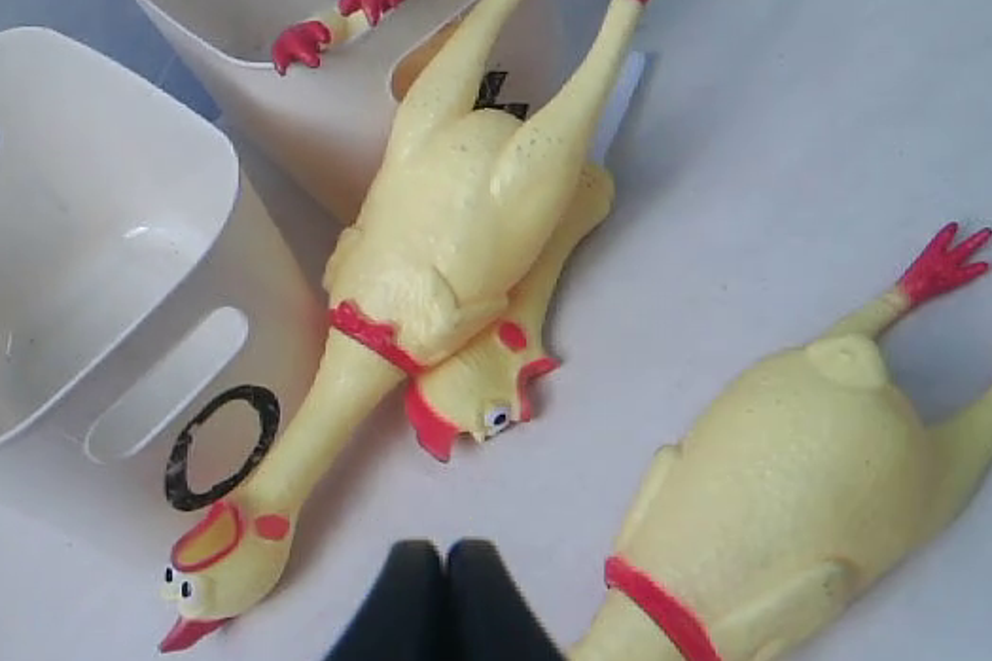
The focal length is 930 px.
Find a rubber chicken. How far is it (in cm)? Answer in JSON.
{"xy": [474, 186], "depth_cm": 39.6}
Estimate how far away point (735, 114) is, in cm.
50.0
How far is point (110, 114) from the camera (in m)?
0.486
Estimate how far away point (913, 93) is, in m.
0.472
